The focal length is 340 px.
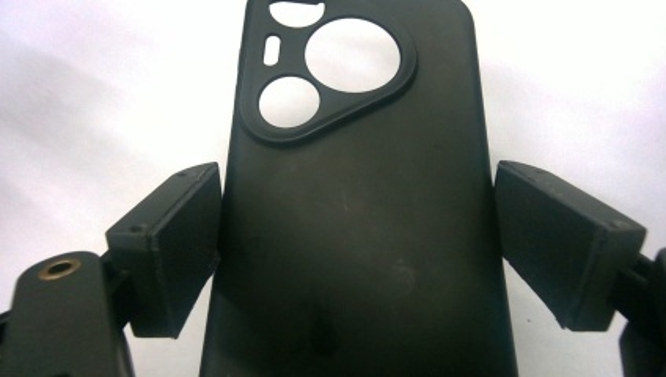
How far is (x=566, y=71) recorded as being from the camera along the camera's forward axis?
161 mm

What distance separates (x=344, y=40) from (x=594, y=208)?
6.46 inches

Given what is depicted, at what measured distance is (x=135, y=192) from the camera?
0.596ft

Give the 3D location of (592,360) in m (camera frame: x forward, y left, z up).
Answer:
(0.114, -0.088, -0.058)

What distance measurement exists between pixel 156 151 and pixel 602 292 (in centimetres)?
20.0

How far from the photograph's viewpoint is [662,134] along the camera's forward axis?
0.140m

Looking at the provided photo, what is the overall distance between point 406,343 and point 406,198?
3.5cm

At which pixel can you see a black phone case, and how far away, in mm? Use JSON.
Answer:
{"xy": [354, 195], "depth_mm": 90}

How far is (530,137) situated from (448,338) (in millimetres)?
110

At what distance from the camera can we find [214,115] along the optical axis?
0.193 meters

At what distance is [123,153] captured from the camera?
0.640ft

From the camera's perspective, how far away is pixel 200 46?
0.220 meters

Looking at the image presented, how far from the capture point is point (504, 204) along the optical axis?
0.089 meters

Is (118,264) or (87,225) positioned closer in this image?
(118,264)

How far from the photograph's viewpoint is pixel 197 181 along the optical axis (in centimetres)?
8.1

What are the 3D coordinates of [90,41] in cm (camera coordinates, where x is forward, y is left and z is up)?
(24.7, 17.7, 10.8)

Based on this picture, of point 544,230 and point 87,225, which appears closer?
point 544,230

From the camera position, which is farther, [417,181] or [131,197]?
[131,197]
